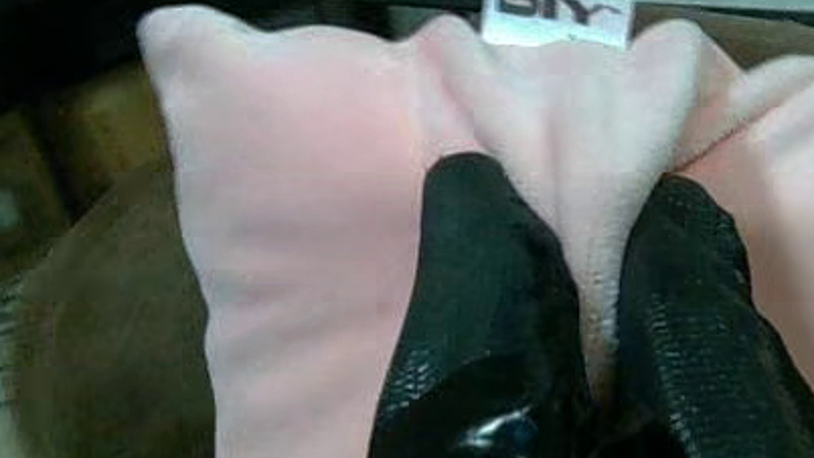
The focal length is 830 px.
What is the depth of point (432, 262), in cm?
7.2
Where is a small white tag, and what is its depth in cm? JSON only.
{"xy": [531, 9], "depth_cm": 13.8}
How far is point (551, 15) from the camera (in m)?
0.136
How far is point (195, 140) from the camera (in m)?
0.131
